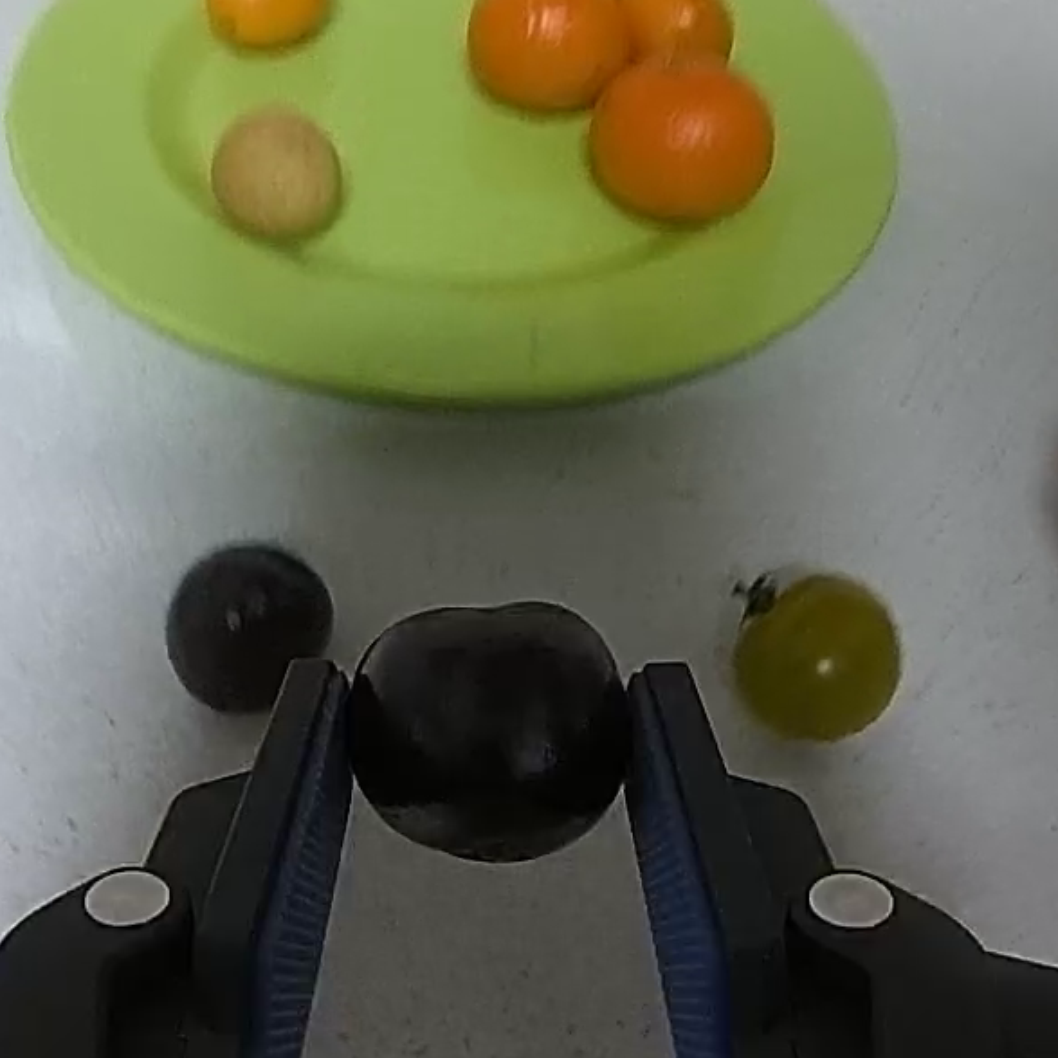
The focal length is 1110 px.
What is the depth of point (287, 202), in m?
0.22
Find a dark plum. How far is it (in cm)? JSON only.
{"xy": [485, 729], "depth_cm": 10.3}
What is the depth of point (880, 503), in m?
0.21
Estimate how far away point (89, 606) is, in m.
0.18
